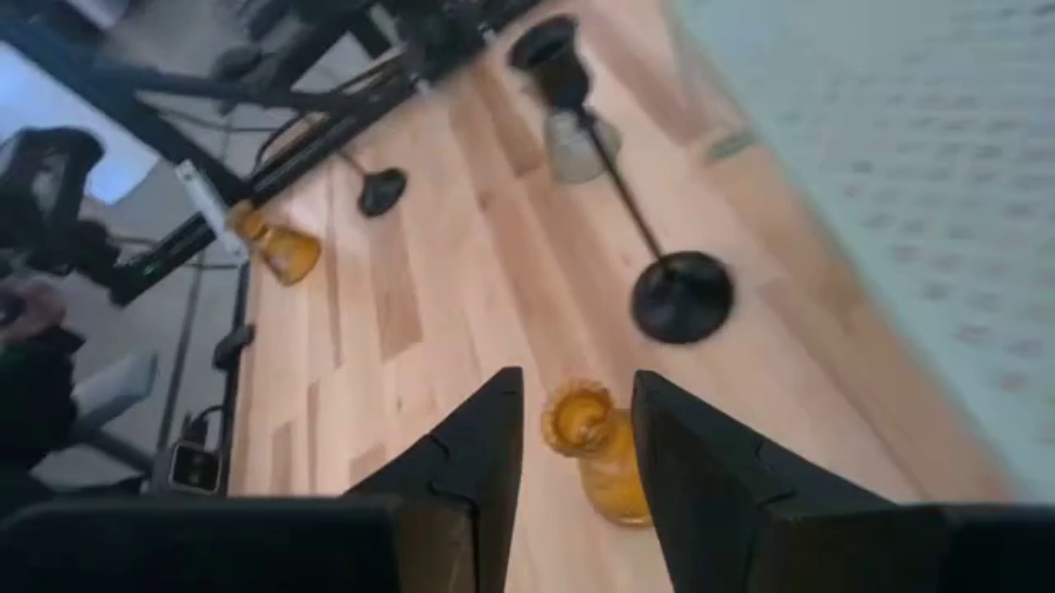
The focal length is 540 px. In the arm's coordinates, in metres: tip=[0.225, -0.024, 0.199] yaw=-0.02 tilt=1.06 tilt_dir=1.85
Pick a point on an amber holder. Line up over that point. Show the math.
Amber holder: at (595, 445)
Going straight down, the gripper lands at: (752, 564)
Offset right in the image ≈ -0.048 m
Offset up in the image ≈ 0.042 m
Image right, in the arm's axes = (cos(yaw), sin(yaw)) = (cos(-0.02), sin(-0.02)) = (1.000, -0.020)
Image up, in the arm's axes = (-sin(yaw), cos(yaw)) = (0.020, 1.000)
Move = offset right × image right + offset up × image up = -0.048 × (1.000, -0.020) + 0.042 × (0.020, 1.000) = (-0.047, 0.043) m
Target = tip + move = (0.225, -0.024) + (-0.047, 0.043) = (0.178, 0.019) m
Length of the move = √((-0.047)² + 0.043²) = 0.064 m
Lined up before moving (within 0.02 m)? 0.064 ≥ 0.02, so no
